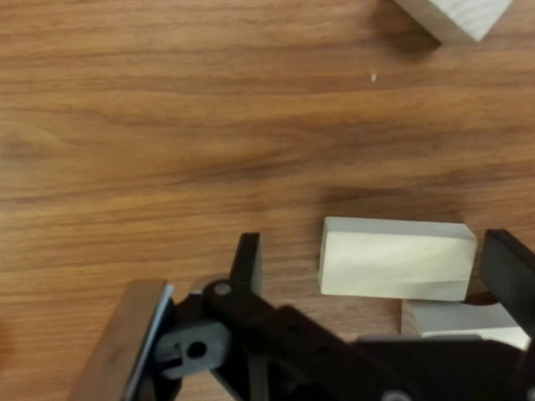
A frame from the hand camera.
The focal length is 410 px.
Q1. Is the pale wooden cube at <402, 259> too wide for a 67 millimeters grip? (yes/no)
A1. No

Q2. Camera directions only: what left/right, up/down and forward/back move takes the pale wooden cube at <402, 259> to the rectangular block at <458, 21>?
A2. Right 7 millimeters, then up 78 millimeters, then back 41 millimeters

